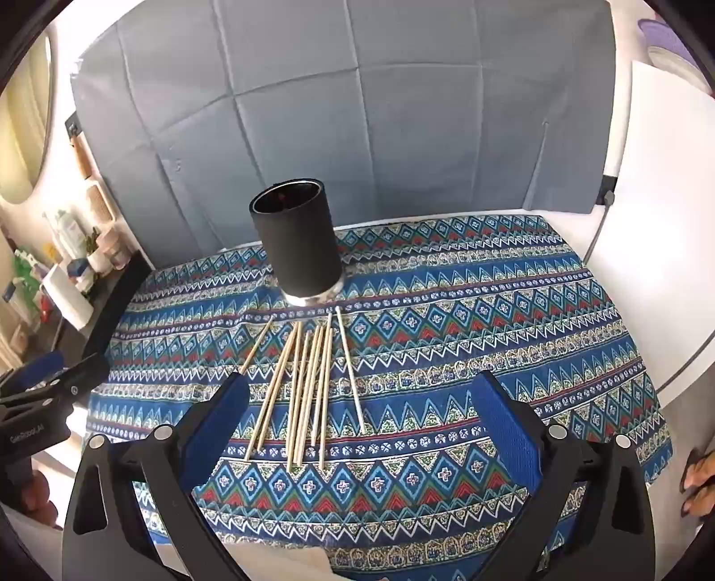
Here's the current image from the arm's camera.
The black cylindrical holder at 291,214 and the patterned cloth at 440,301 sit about 24.6 centimetres from each other.
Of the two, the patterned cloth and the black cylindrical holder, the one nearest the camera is the black cylindrical holder.
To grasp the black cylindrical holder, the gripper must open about 10.1 centimetres.
